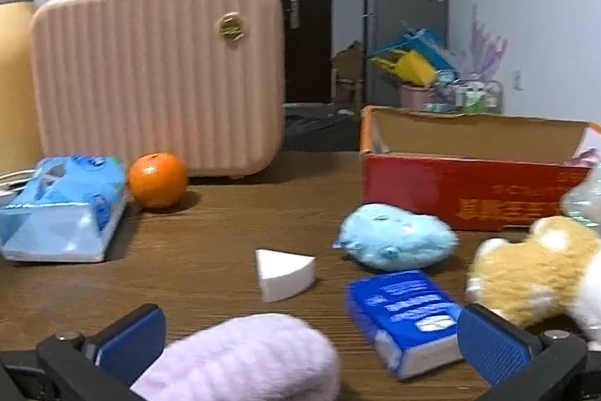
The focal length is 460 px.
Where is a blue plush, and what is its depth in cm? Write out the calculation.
Pixel: (381, 235)
Opposite edges: (341, 226), (449, 254)
Apparent size = sqrt((449 - 341)^2 + (254 - 226)^2) = 112 px
True size: about 8.6 cm
Distance = focal length * true size / apparent size = 460 * 8.6 / 112 = 35.3 cm
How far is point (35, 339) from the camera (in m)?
0.259
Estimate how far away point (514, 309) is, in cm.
25.2
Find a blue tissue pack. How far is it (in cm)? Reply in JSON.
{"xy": [65, 216], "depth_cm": 33.6}
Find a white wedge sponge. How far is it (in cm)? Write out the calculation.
Pixel: (283, 274)
Opposite edges: (285, 252), (285, 298)
Apparent size = 298 - 252 = 46 px
True size: about 3.4 cm
Distance = focal length * true size / apparent size = 460 * 3.4 / 46 = 34.0 cm
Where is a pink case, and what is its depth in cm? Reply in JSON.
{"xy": [163, 61], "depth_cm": 47.0}
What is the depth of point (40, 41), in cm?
45.1
